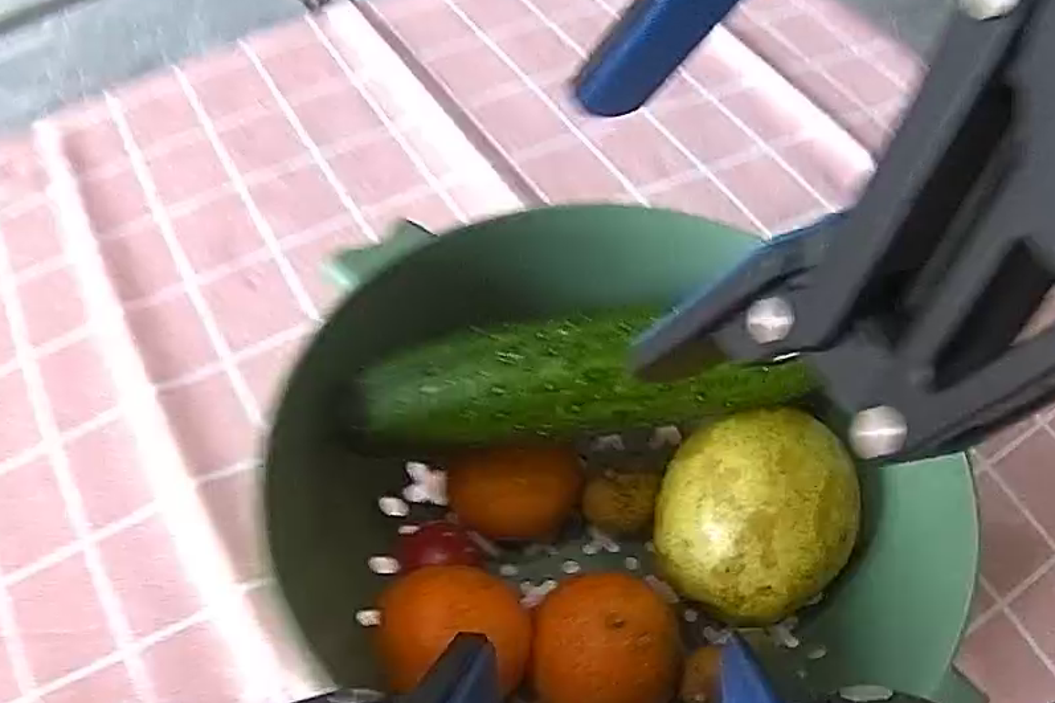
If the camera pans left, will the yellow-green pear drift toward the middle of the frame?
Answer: no
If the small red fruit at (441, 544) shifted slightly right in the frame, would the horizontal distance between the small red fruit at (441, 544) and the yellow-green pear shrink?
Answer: yes
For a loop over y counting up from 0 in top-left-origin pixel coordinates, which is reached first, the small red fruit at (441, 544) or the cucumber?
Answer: the cucumber
